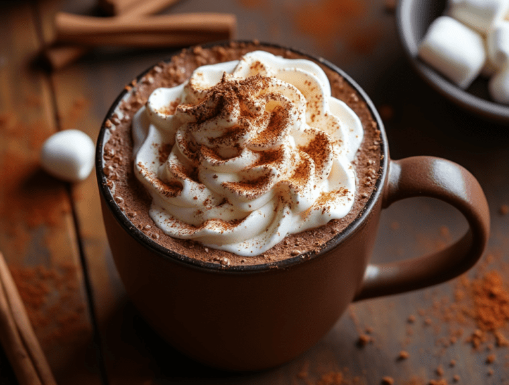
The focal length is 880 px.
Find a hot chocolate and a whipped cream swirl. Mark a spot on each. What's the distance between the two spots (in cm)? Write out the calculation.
Hot chocolate: at (157, 152), depth ≈ 26.7 cm
Whipped cream swirl: at (246, 152), depth ≈ 25.6 cm
Gap in the image plane ≈ 2.7 cm
Depth gap = 26.7 - 25.6 = 1.1 cm
Distance = sqrt(gap in the image plane^2 + depth gap^2) = sqrt(2.7^2 + 1.1^2) = 2.9 cm
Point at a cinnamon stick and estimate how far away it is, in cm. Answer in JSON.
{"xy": [144, 28], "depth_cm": 39.3}
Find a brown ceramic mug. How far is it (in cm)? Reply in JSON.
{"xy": [289, 284], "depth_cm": 25.3}
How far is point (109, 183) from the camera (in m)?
0.26
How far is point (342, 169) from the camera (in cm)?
26.0
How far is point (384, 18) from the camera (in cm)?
41.8
